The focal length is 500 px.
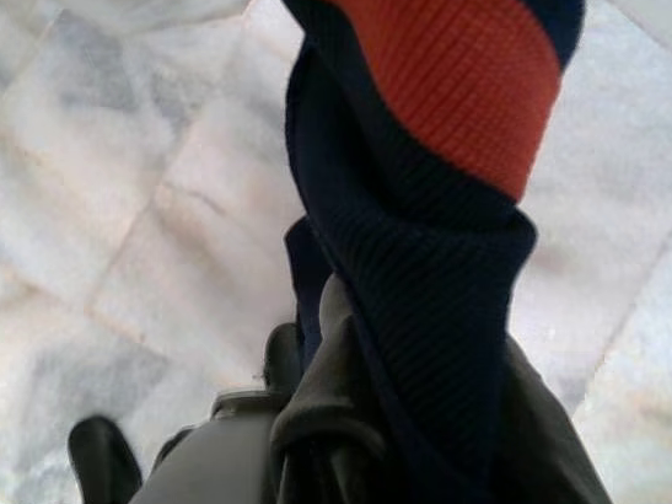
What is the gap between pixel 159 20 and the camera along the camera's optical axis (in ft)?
2.214

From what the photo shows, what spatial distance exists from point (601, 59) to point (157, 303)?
0.668 metres

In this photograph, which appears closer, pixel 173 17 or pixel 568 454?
pixel 568 454

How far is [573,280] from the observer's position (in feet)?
2.069

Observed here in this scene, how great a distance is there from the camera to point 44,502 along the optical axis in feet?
1.996

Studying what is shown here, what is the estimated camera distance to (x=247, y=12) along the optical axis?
0.671m

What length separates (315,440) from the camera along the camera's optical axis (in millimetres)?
68

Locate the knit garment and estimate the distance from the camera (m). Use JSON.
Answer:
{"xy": [430, 159], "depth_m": 0.056}

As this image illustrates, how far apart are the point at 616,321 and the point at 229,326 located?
0.484 metres

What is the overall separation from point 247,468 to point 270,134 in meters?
0.599

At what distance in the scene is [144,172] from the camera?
0.651 meters

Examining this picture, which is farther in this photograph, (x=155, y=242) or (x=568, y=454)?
(x=155, y=242)

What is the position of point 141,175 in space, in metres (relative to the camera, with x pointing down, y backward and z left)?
(-0.103, -0.651, 0.261)

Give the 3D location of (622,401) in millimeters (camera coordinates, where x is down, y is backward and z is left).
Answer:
(182, -614, -349)

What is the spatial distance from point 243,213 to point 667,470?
0.604 metres

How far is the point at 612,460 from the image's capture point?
0.611 meters

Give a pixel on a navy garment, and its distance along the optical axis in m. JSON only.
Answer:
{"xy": [418, 196], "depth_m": 0.057}

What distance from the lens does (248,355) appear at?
24.48 inches
